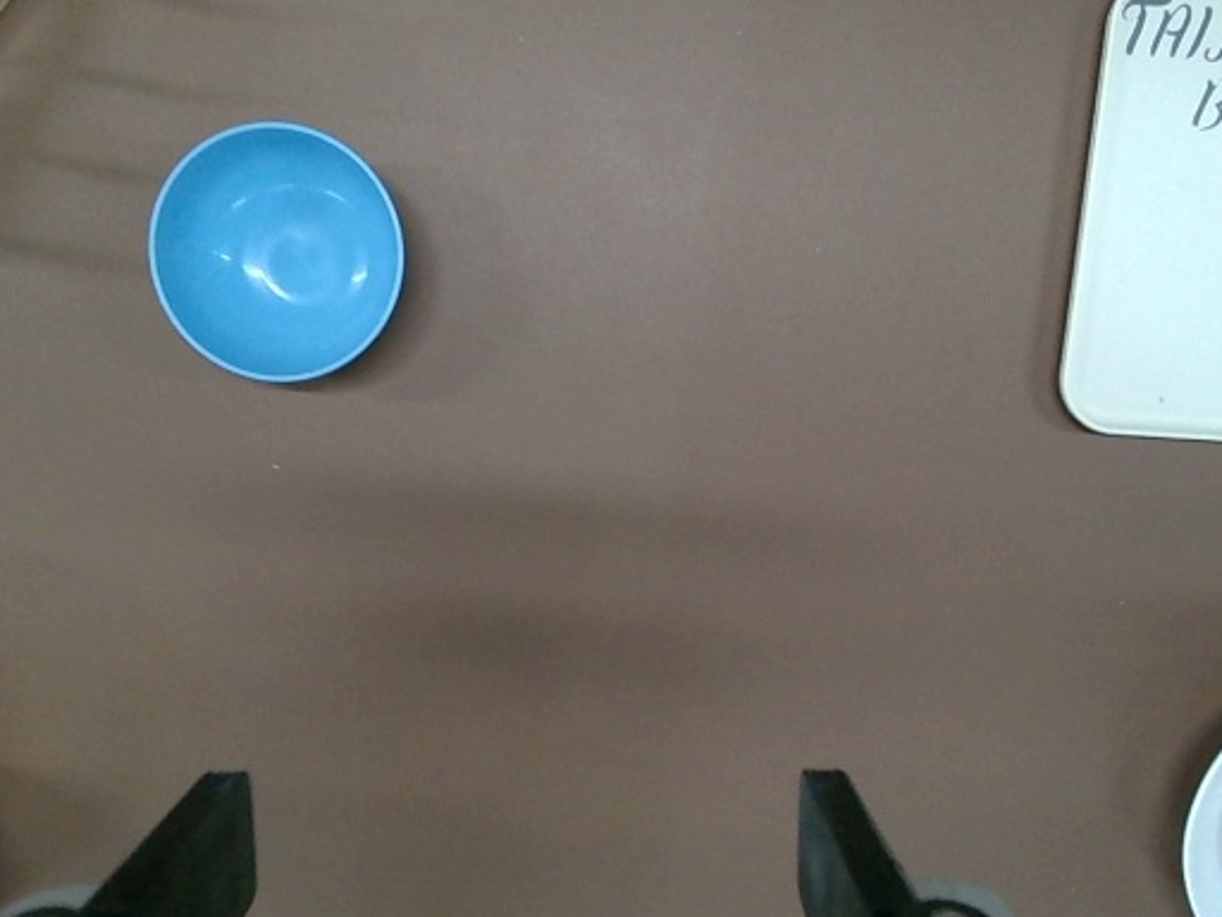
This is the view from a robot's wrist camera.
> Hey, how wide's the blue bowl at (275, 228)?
roughly 0.131 m
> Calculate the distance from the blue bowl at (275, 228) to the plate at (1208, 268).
roughly 0.540 m
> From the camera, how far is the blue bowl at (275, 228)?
roughly 0.517 m
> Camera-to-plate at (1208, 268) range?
roughly 0.538 m
